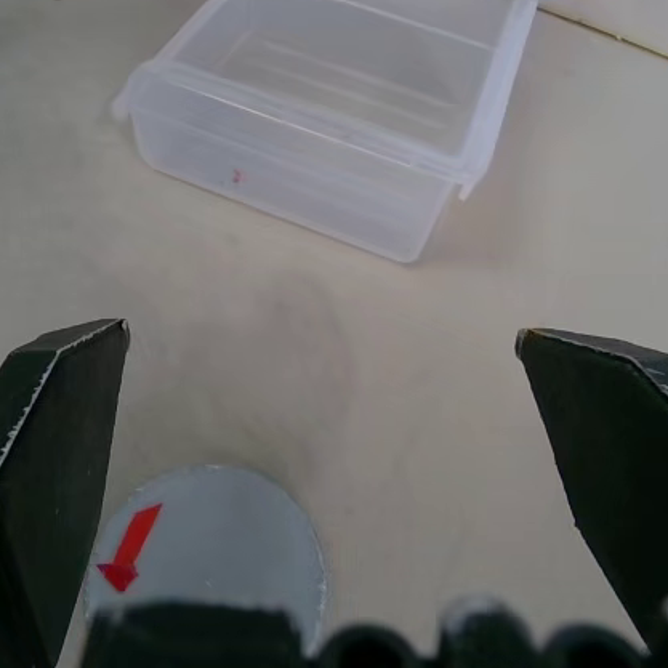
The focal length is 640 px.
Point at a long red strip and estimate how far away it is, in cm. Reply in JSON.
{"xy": [119, 572], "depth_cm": 13.4}
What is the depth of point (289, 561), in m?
0.144
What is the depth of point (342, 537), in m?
0.149
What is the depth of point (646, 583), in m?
0.072
